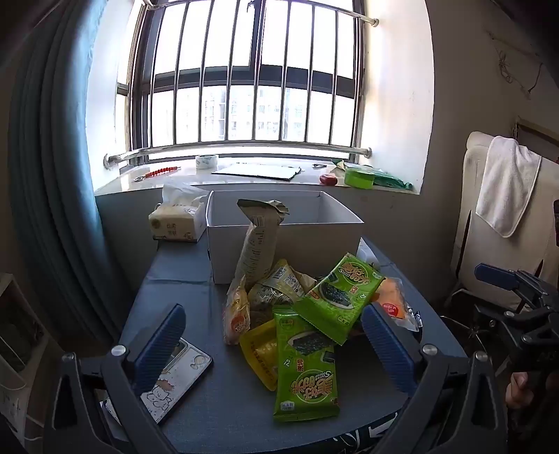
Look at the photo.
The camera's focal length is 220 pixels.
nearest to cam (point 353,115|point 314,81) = point 314,81
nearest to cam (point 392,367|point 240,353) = point 392,367
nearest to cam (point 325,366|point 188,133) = point 325,366
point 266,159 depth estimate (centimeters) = 98.6
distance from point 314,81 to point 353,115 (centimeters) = 29.4
